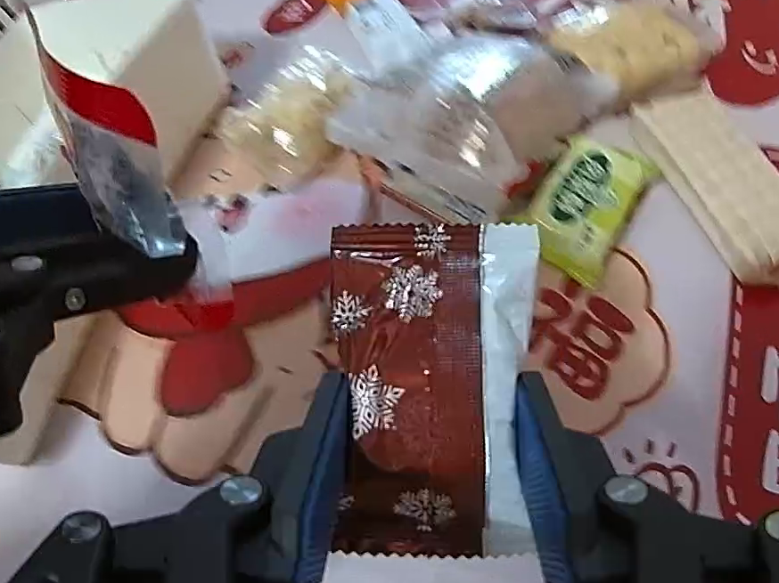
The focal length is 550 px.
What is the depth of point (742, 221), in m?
0.227
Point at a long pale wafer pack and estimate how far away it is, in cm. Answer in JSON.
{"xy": [723, 176], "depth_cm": 24.2}
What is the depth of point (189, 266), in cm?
12.7
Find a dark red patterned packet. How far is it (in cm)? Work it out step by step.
Pixel: (401, 285)
Opposite edges: (351, 391), (482, 389)
Size in pixels = sqrt((482 - 351)^2 + (391 - 389)^2) = 131 px
Actual size ≈ 2.9 cm
Distance = focal length * actual size / size in pixels = 550 * 2.9 / 131 = 12.2 cm
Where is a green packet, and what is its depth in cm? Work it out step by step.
Pixel: (579, 213)
Opposite edges: (543, 181), (624, 228)
Size in pixels = sqrt((624 - 543)^2 + (228 - 181)^2) = 94 px
Actual size ≈ 4.3 cm
Distance = focal length * actual size / size in pixels = 550 * 4.3 / 94 = 25.2 cm
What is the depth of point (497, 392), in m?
0.112
